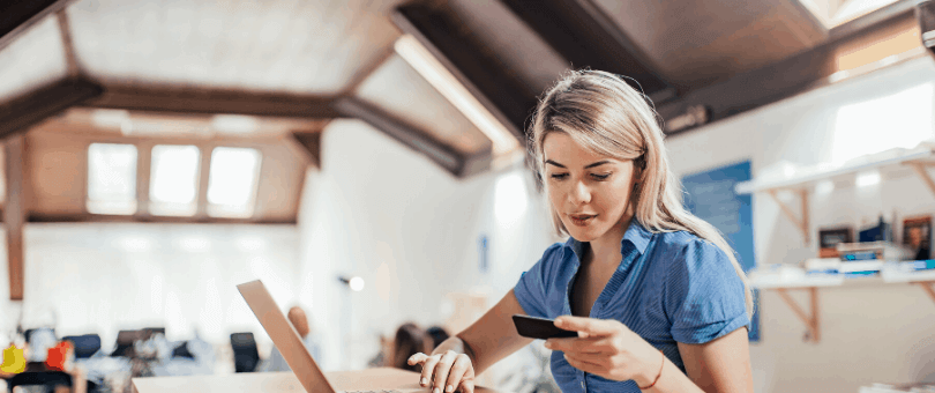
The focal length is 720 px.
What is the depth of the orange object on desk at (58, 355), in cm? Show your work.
Endpoints: (64, 340), (52, 370)
Physical size ~ 29.4 cm
Apparent size = sqrt((64 - 52)**2 + (370 - 340)**2) = 32 px
Depth = focal length * physical size / apparent size = 720 * 29.4 / 32 = 661.5 cm
